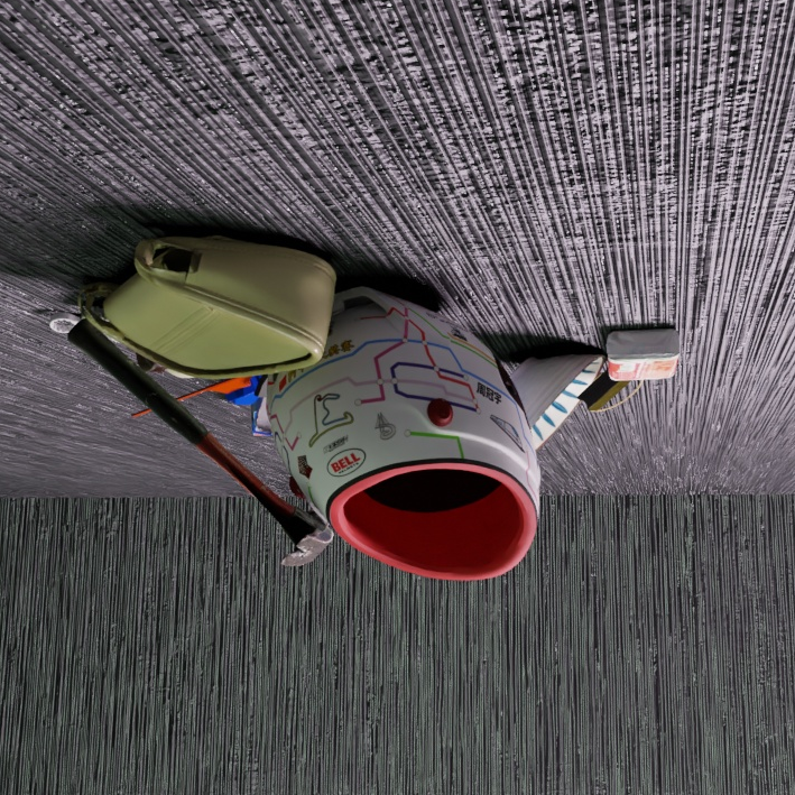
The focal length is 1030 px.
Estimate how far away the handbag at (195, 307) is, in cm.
93.0
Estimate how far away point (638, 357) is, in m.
1.151
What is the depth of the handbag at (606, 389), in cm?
131.8
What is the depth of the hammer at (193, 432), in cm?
99.9
